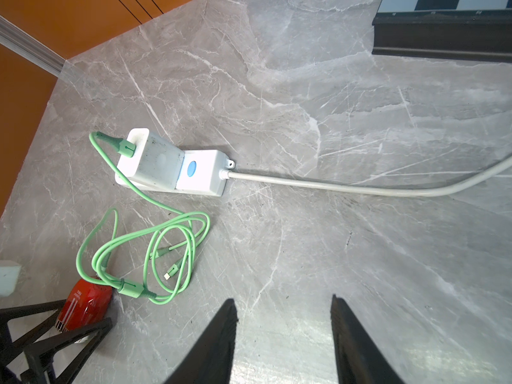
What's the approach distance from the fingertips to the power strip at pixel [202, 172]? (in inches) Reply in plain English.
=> Approx. 7.2 in.
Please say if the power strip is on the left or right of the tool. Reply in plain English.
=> I'm going with left.
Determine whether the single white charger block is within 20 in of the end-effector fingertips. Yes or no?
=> yes
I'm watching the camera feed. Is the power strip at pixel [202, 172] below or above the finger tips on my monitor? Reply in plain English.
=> In the image, the power strip at pixel [202, 172] is above the finger tips.
